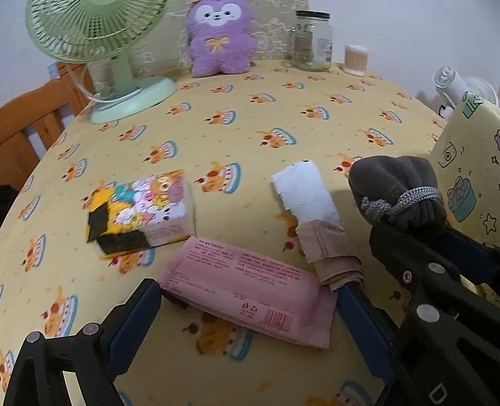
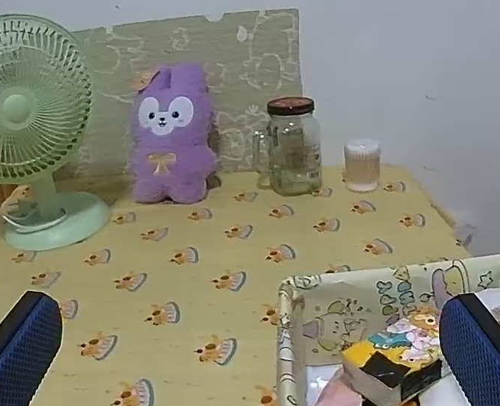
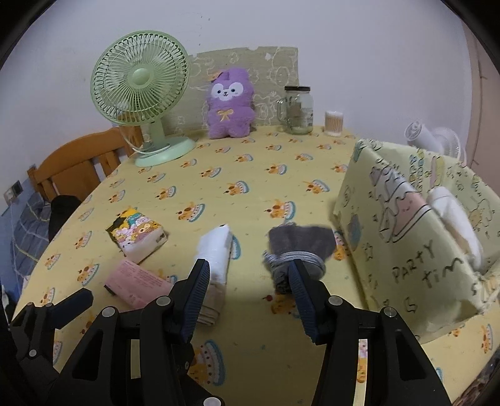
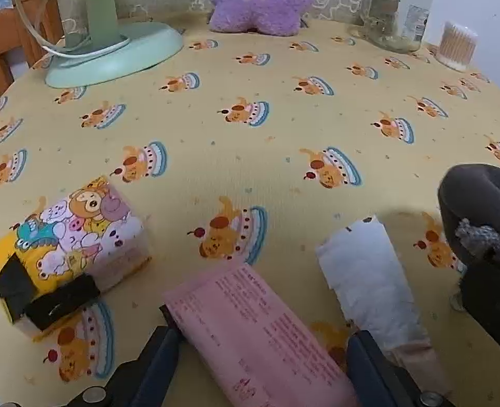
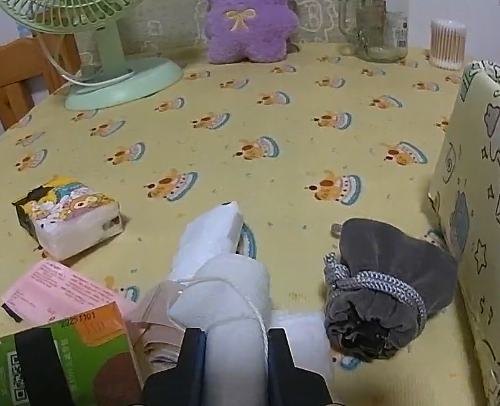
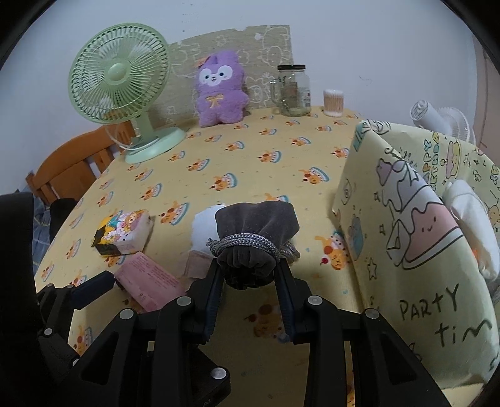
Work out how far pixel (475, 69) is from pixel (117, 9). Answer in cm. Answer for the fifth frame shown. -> Roughly 40 cm
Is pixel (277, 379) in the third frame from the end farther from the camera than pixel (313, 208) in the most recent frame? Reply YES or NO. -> NO
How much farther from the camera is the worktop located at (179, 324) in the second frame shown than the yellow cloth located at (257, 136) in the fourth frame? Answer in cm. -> 23 cm
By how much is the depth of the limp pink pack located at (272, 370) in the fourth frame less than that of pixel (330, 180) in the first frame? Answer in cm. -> 8 cm
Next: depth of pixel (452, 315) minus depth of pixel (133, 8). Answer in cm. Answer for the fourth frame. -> Roughly -31 cm
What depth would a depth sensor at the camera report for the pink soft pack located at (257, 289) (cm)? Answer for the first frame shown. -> Roughly 11 cm
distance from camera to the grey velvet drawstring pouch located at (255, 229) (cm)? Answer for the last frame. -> Roughly 11 cm
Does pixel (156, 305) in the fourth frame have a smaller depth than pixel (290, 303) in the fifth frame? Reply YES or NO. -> YES
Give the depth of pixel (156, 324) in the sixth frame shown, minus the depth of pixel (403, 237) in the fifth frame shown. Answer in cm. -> -9 cm
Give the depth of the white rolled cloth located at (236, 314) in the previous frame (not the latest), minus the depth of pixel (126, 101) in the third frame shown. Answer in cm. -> -17 cm
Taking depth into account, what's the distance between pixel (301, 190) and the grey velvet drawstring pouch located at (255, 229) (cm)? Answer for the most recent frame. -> Roughly 13 cm
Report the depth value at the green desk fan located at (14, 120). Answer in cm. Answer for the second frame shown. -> Roughly 49 cm
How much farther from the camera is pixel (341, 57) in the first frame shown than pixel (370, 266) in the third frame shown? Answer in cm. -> 39 cm
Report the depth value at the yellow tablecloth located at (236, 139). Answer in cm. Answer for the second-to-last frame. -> Roughly 33 cm
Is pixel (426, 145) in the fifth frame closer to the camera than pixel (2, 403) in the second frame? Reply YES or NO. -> NO
